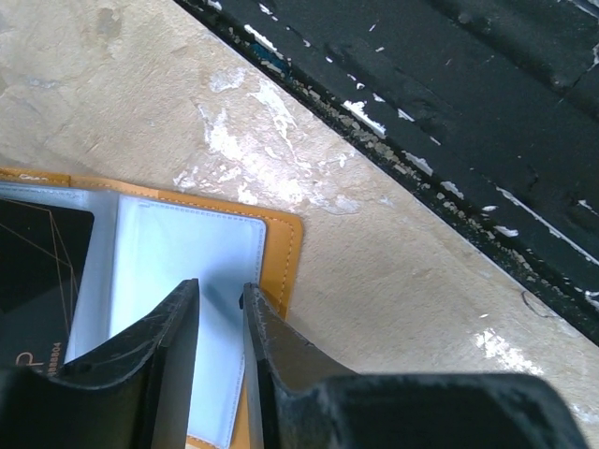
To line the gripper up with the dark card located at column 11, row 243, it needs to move 7.6 centimeters left.
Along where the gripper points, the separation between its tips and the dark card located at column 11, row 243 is 1.2 centimeters.
